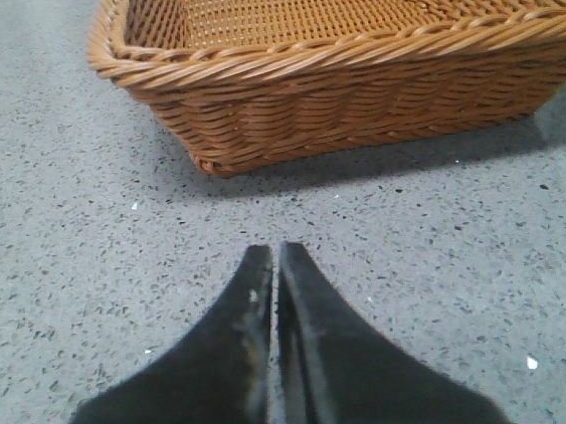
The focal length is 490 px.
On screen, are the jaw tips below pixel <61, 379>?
no

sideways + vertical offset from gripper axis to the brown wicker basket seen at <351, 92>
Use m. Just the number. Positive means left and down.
(-0.033, -0.030)

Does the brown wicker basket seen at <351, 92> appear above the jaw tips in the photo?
yes

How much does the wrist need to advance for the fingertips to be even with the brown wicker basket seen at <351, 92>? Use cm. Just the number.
9.2

